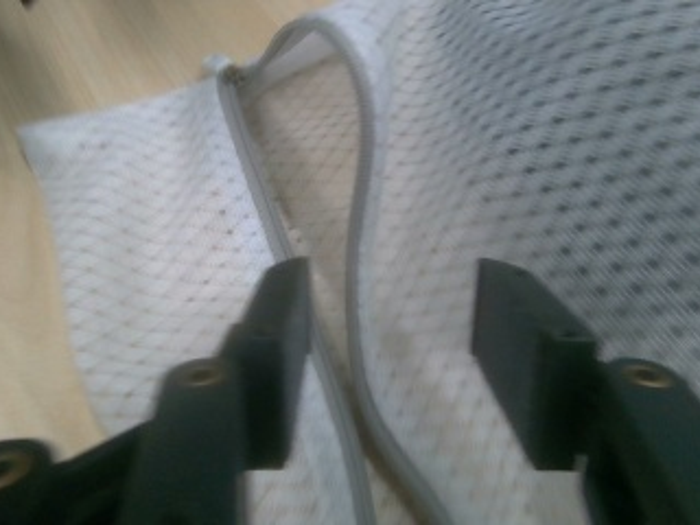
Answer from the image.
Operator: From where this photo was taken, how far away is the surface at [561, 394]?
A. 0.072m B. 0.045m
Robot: A.
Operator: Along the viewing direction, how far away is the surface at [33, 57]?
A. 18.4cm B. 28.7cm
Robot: A.
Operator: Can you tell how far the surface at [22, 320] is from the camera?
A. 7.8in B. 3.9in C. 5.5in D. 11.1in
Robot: C.
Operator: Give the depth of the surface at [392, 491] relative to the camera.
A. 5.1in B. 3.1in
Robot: A.
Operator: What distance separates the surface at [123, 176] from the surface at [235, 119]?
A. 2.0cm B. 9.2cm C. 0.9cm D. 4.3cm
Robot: D.
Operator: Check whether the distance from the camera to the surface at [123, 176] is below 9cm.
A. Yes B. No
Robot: B.
